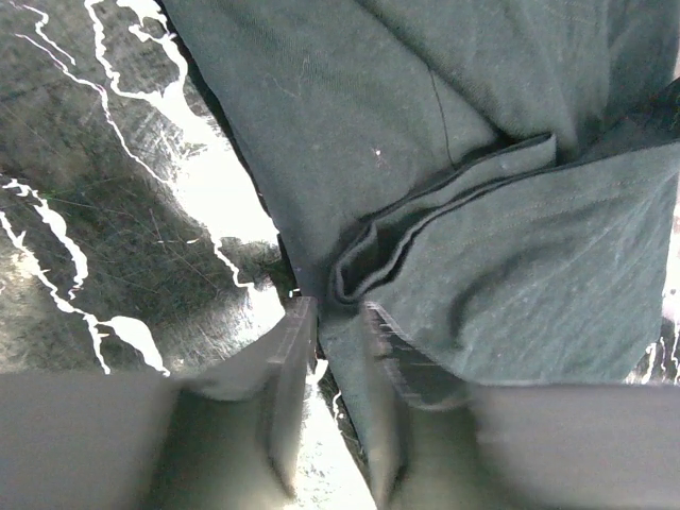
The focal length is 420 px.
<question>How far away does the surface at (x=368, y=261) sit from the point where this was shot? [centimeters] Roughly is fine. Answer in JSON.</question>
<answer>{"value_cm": 17}</answer>
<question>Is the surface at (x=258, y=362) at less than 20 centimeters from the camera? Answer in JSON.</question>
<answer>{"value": true}</answer>
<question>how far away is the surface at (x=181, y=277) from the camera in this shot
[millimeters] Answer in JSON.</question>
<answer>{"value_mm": 149}</answer>
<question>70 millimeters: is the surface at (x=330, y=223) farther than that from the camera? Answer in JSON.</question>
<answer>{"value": true}</answer>
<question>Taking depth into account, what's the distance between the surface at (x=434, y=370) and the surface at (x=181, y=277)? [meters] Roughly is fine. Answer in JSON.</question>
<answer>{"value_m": 0.10}</answer>
